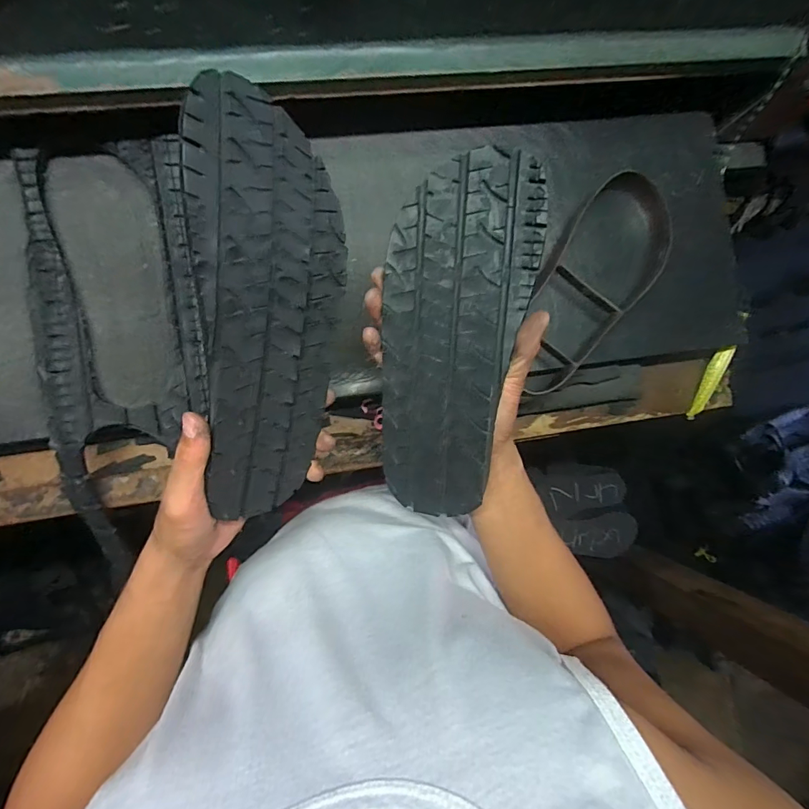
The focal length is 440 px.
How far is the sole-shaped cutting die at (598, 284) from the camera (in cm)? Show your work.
Edge pixels: (672, 228), (525, 391)
Real size ≈ 25.6 cm
Size in pixels = sqrt((672 - 525)^2 + (391 - 228)^2) = 219 px
Depth = focal length * real size / size in pixels = 440 * 25.6 / 219 = 51.4 cm
